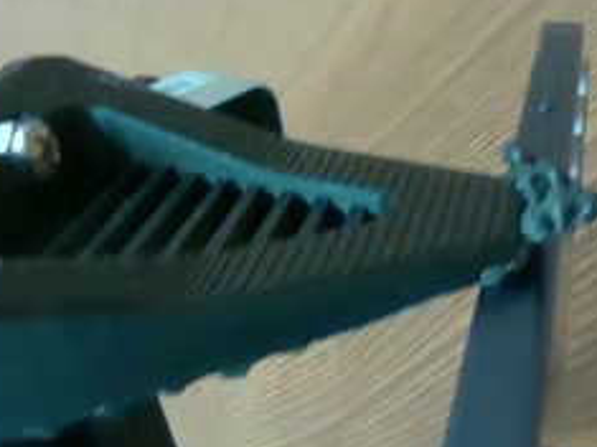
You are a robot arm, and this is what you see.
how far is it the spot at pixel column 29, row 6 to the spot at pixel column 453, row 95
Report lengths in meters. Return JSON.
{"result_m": 0.427}

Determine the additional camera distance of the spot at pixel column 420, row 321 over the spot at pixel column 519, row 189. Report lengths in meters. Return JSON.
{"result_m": 0.291}

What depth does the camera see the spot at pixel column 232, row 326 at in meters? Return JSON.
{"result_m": 0.081}

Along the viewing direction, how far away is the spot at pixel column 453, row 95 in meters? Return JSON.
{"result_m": 0.427}

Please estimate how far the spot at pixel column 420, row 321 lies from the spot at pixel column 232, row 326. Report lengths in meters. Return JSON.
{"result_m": 0.310}

